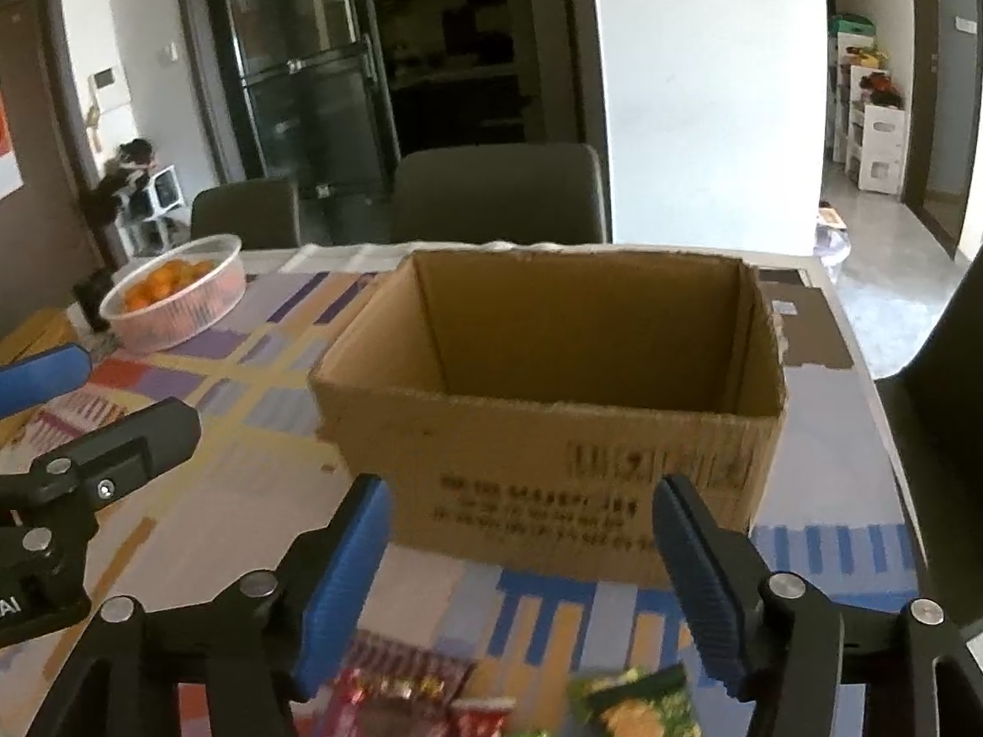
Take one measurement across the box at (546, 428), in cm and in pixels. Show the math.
True span: about 20.2 cm
Opposite edges: (543, 571), (551, 251)
Span in the image = sqrt((551 - 543)^2 + (571 - 251)^2) = 320 px
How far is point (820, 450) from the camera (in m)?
0.349
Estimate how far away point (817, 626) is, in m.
0.062
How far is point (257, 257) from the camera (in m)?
0.841
